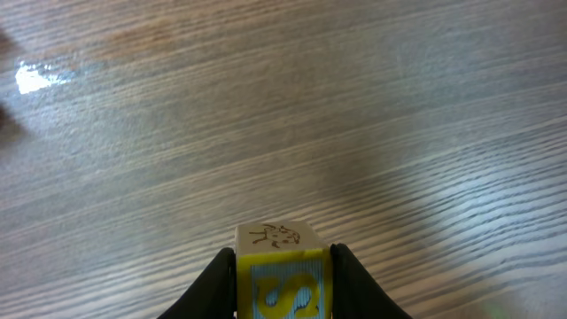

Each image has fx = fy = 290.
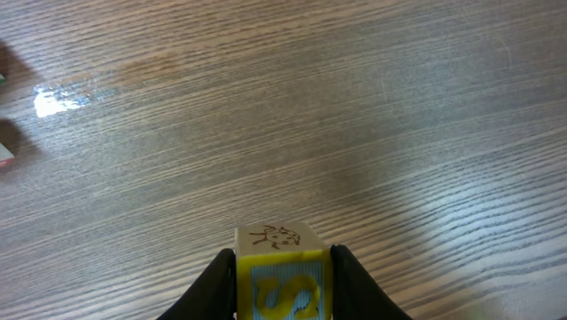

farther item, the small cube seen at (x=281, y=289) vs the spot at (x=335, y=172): The spot at (x=335, y=172).
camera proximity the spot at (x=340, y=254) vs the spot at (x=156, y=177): The spot at (x=340, y=254).
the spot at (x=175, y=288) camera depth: 21.8 cm.
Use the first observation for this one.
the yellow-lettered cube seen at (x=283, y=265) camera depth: 8.2 cm.
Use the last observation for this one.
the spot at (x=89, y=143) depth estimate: 18.5 cm.
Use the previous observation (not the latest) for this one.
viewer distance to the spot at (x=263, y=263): 8.1 cm.
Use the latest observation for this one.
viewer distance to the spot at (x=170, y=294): 21.8 cm.
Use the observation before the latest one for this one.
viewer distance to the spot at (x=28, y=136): 16.9 cm.
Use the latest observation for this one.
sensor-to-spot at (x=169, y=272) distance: 21.4 cm.
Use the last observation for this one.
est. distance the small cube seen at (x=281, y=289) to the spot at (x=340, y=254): 2.0 cm.
